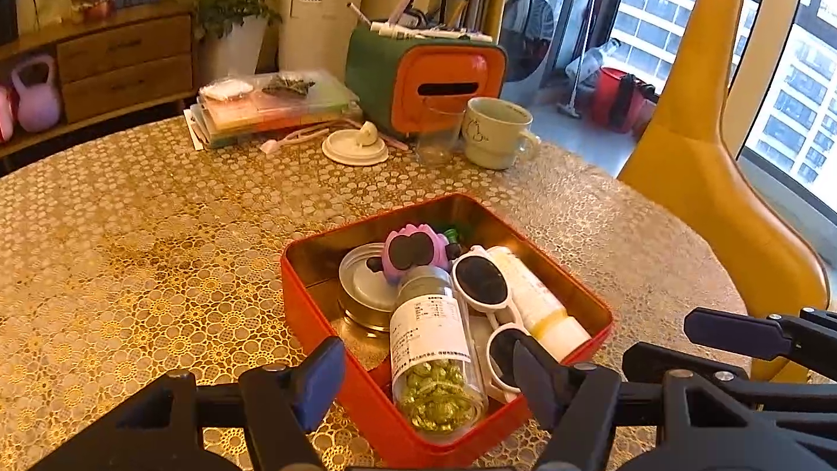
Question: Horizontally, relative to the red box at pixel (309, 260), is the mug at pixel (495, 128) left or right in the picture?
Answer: Right

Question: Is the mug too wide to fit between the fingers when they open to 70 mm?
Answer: Yes

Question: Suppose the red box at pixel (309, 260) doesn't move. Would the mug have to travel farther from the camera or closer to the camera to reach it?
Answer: Closer

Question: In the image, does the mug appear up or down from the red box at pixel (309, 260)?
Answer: Up

